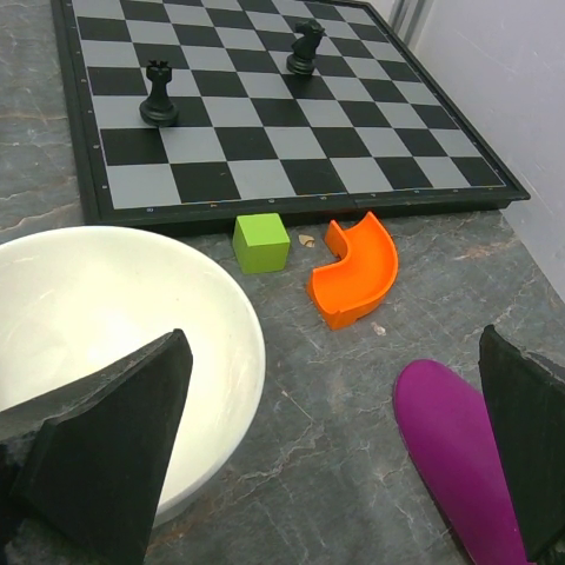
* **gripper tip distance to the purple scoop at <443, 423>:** 118 mm
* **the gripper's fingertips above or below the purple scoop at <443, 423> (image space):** above
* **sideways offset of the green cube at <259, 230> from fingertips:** 43 mm to the left
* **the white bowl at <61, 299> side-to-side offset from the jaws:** 109 mm to the left
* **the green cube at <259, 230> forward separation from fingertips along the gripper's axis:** 123 mm
